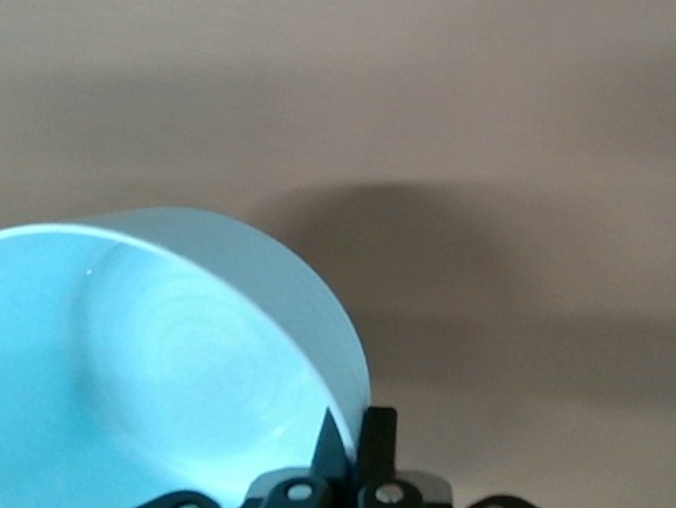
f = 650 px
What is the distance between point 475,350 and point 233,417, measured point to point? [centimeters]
8.4 cm
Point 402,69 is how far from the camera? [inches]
7.7 in
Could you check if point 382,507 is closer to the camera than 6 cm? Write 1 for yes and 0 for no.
0
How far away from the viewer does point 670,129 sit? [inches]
6.9 in
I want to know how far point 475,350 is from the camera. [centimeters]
22.5 cm
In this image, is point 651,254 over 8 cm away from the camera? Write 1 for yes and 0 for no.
1
